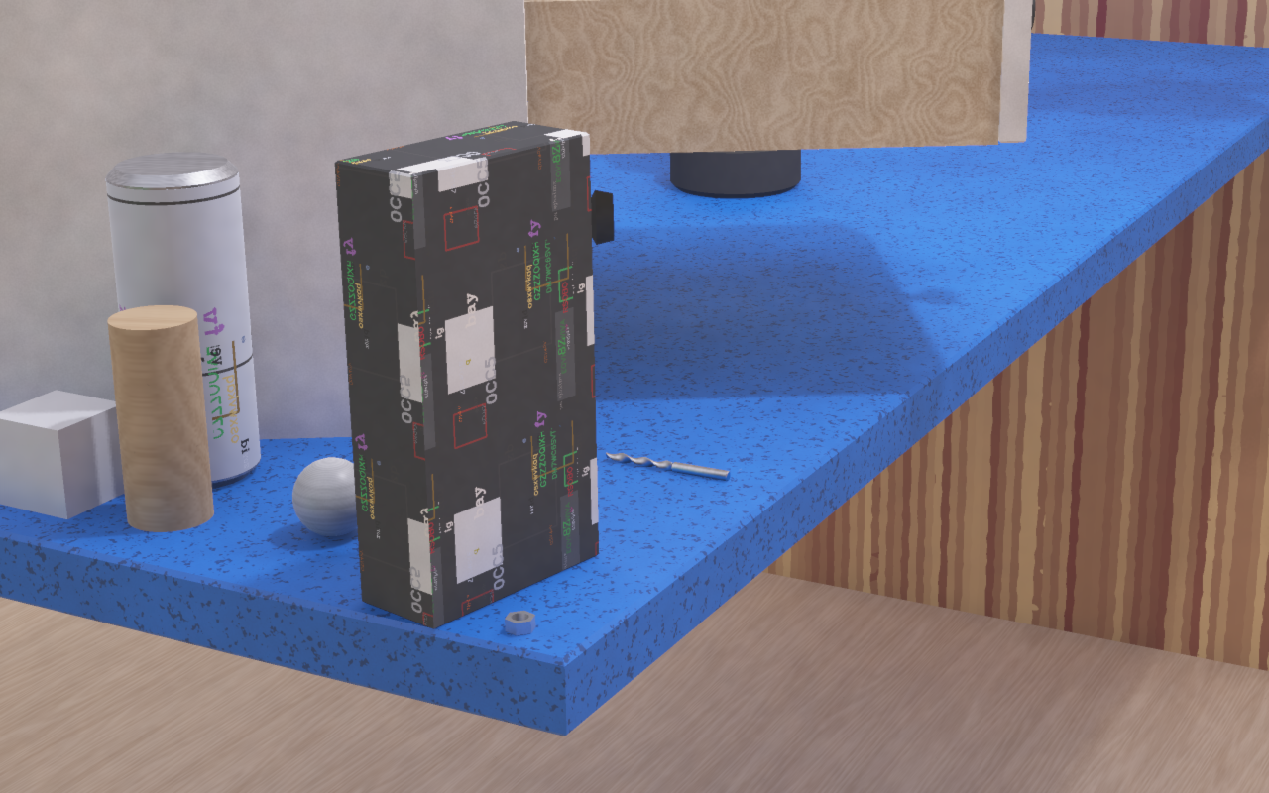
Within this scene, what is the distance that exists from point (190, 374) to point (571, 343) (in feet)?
0.526

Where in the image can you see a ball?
[326,497]

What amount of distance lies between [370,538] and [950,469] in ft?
4.809

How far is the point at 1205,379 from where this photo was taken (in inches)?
78.78

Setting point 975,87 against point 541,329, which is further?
point 975,87

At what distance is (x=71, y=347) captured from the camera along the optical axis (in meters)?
0.920

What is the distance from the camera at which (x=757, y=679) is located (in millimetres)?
2056

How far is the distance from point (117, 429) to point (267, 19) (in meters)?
0.182

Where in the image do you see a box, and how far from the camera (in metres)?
(470, 365), 0.730 metres

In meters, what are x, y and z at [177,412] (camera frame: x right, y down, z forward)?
(-0.178, 0.006, 0.822)

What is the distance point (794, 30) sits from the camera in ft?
3.005

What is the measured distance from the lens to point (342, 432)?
937 mm

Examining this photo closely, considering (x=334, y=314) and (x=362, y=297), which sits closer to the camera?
(x=362, y=297)

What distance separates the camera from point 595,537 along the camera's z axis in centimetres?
80.1

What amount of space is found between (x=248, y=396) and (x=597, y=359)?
8.51 inches

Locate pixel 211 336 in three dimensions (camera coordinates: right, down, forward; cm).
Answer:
(-17.2, -2.4, 85.6)

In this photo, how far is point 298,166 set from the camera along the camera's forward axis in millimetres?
898

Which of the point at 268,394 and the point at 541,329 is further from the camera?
the point at 268,394

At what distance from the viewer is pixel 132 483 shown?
832mm
